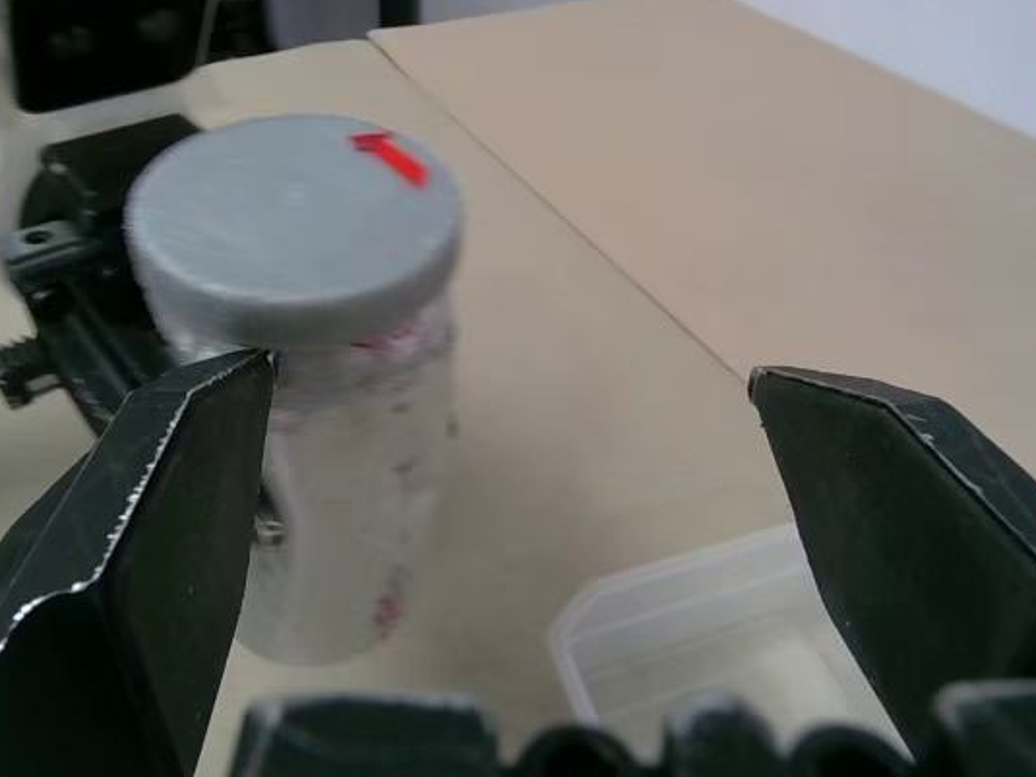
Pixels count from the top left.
Can you estimate how wide the lid located at 291,225 actually is?
Best guess: 5 centimeters.

What's farther from the viewpoint: the box located at 707,642 or the lid located at 291,225?
It would be the box.

How far are the box located at 707,642 and the lid located at 291,225 from each other?
Roughly 22 centimeters in a straight line.

